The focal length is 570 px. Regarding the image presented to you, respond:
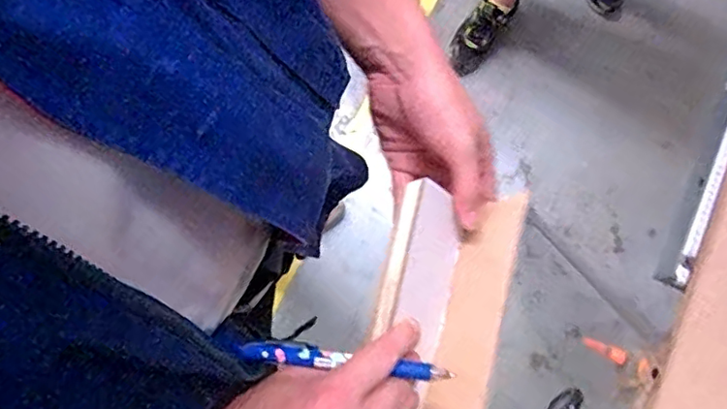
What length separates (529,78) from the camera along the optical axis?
1.462 m

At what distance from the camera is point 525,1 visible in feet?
5.158

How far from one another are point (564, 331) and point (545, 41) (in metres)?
0.798

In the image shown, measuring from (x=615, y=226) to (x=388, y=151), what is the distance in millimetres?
1188

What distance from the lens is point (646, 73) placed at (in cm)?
151.6

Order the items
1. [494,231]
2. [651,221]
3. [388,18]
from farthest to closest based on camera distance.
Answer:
[651,221] > [494,231] > [388,18]

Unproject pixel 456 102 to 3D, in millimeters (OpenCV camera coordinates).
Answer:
(65, -72, 402)

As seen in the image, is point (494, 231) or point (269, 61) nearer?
point (269, 61)

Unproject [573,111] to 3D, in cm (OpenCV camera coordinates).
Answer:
(54.5, -24.1, 147.6)

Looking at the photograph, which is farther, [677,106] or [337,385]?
[677,106]

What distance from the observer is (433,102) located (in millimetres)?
403

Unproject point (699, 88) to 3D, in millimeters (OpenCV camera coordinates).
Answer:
(867, -299, 1462)

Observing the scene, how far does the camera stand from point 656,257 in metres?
1.424

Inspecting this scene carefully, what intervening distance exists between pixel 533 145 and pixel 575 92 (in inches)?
8.08

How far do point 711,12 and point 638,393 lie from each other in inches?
45.08

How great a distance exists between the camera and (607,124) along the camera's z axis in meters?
1.537

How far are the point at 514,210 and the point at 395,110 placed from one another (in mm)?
121

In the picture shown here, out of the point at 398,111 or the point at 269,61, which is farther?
the point at 398,111

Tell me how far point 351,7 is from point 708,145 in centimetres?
140.5

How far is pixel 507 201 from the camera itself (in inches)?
17.35

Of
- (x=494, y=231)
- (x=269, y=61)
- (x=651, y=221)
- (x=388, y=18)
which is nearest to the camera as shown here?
(x=269, y=61)

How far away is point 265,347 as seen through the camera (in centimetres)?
36.3

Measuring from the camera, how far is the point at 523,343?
1394mm
